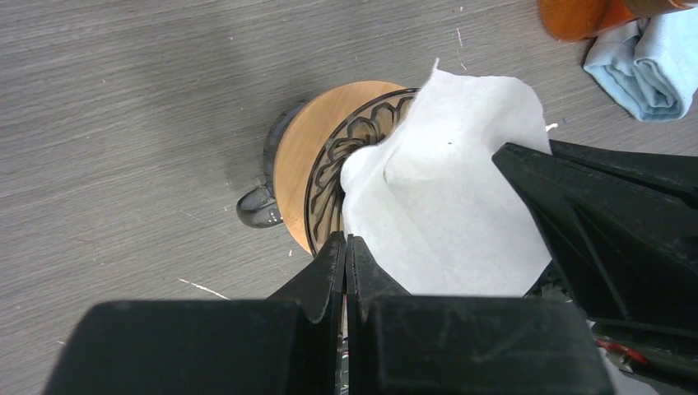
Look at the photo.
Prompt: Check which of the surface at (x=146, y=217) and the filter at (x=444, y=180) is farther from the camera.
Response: The surface at (x=146, y=217) is further.

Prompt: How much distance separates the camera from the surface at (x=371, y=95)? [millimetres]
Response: Close to 209 mm.

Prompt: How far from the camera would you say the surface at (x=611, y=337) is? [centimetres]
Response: Its depth is about 13.3 cm.

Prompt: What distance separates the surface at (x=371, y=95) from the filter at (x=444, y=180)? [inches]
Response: My estimate is 2.8 in.

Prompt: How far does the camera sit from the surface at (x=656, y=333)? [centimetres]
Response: 11.8 cm from the camera.

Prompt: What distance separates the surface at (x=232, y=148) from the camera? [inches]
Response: It's roughly 11.6 in from the lens.

